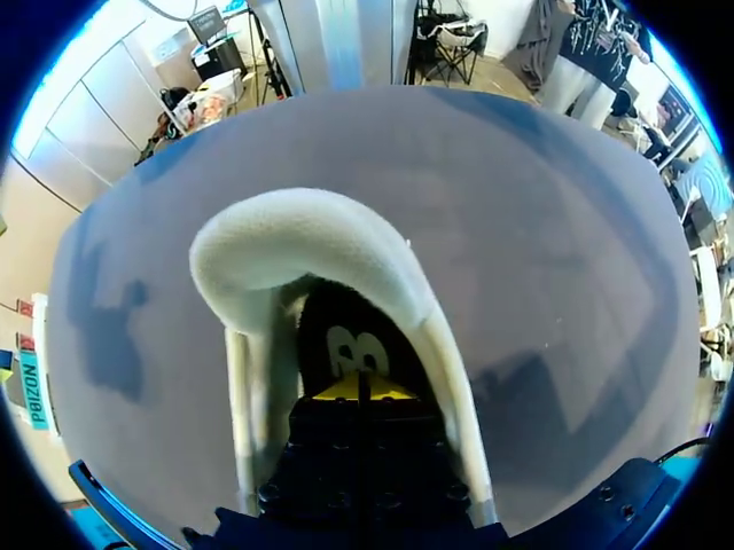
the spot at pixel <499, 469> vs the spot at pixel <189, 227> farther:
The spot at pixel <189, 227>
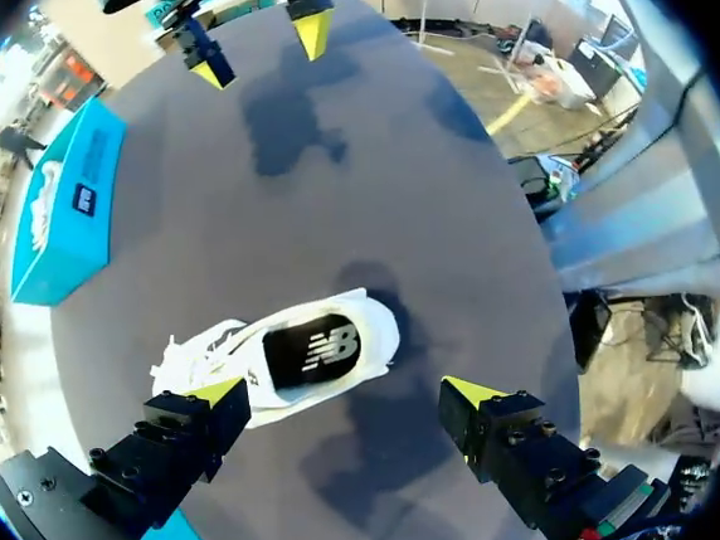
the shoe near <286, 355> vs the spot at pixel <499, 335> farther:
The spot at pixel <499, 335>
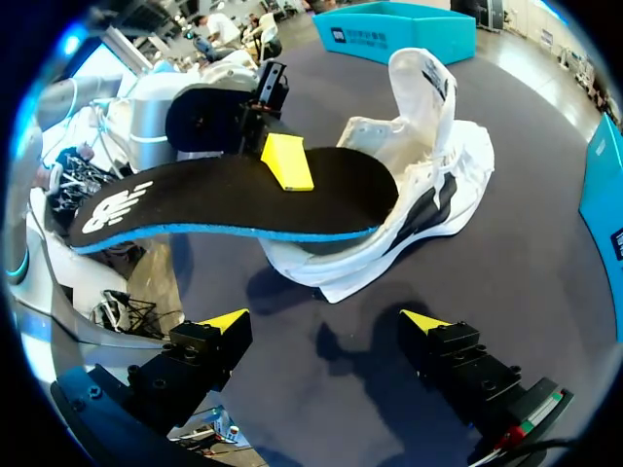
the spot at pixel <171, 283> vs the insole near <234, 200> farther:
The spot at pixel <171, 283>
